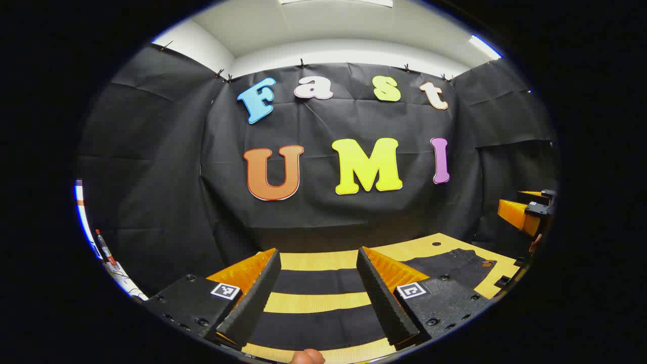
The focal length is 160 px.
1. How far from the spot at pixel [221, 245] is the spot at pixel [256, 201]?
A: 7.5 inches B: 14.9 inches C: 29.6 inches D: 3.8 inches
B
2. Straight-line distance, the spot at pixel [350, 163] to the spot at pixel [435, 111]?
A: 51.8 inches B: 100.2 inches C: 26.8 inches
C
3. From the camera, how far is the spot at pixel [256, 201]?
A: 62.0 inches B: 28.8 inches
B
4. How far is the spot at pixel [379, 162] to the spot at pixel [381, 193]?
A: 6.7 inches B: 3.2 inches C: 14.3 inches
A
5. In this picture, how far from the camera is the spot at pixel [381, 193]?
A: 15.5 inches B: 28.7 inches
B
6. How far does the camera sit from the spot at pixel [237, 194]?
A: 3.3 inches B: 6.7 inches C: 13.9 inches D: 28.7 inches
D
